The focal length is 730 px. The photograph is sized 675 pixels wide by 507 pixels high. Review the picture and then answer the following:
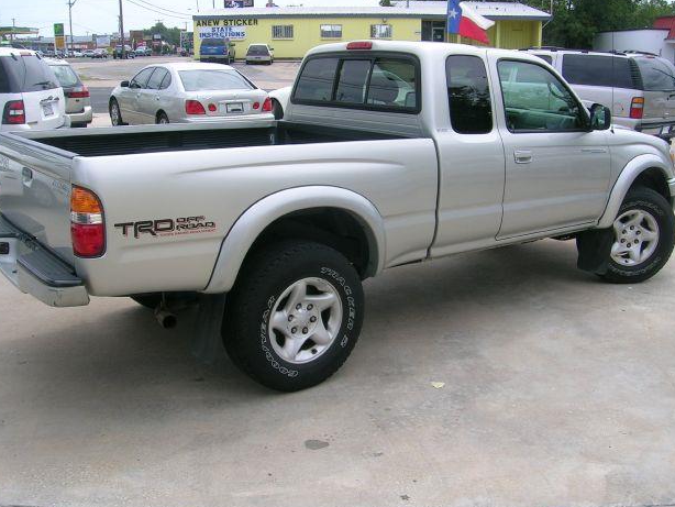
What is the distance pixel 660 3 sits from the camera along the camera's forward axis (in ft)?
243

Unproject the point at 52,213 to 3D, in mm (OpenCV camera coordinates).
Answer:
(-1466, -203, 3737)

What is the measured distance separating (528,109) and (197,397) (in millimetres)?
3099

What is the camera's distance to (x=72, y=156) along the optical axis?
3.45 m

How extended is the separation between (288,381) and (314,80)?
8.62 feet

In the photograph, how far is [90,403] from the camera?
4.09 m

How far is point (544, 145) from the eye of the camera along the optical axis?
5214 millimetres

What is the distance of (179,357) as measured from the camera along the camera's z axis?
471 centimetres

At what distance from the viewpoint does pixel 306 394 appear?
4.20 m

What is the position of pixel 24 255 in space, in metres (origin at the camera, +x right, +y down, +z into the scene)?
(-1.68, 0.01, 3.91)

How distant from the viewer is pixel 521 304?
5.81 metres

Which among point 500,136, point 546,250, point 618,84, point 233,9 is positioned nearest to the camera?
point 500,136

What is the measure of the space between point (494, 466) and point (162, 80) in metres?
11.7

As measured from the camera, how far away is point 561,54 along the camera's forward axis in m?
12.7

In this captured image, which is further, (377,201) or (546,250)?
(546,250)

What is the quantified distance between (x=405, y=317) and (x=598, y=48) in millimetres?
45125

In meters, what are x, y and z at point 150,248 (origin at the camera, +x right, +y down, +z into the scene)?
(-0.90, -0.03, 3.49)

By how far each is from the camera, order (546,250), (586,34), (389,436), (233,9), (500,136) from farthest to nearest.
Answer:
1. (233,9)
2. (586,34)
3. (546,250)
4. (500,136)
5. (389,436)

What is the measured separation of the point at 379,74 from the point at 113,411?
2.83 m

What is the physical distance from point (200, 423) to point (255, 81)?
111ft

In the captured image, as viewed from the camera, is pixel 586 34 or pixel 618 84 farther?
pixel 586 34

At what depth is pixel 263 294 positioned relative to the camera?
12.7 feet

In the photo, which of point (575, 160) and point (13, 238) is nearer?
point (13, 238)
